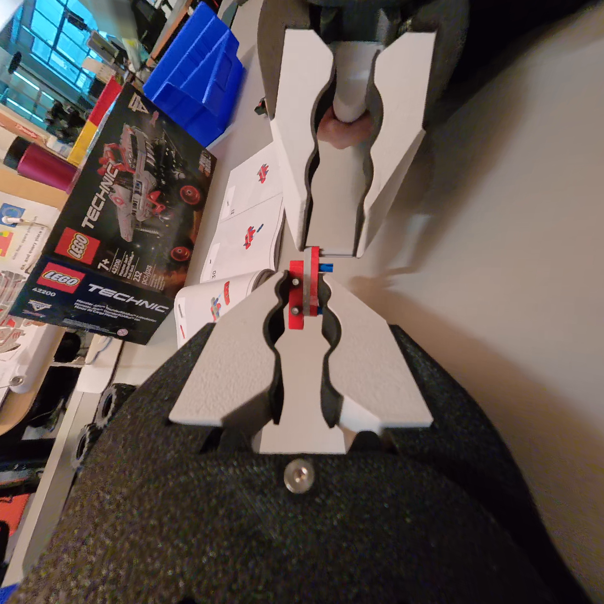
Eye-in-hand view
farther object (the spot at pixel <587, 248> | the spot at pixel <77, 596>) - The spot at pixel <587, 248>.
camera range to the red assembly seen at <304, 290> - 5 in.
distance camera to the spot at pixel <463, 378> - 5 in.
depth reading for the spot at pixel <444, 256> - 6 in.
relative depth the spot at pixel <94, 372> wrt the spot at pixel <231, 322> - 14 in.
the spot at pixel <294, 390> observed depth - 7 in.
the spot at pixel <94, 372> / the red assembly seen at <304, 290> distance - 20 in.
